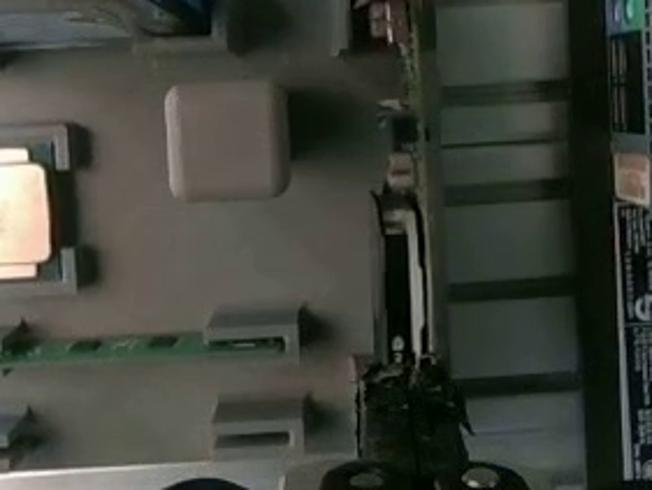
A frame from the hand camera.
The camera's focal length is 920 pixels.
The distance from the camera to the edge-on gpu located at (409, 242) is 28.9 cm.
The surface at (103, 300) has a depth from the camera of 36.9 cm.
Taking depth into account, the edge-on gpu located at (409, 242) and the surface at (247, 405) are 11.6 cm apart.
By my estimate, the surface at (165, 421) is 37.7 cm from the camera.
By my estimate, the surface at (52, 481) is 38.8 cm from the camera.
The distance from the camera to the surface at (358, 177) is 36.2 cm.
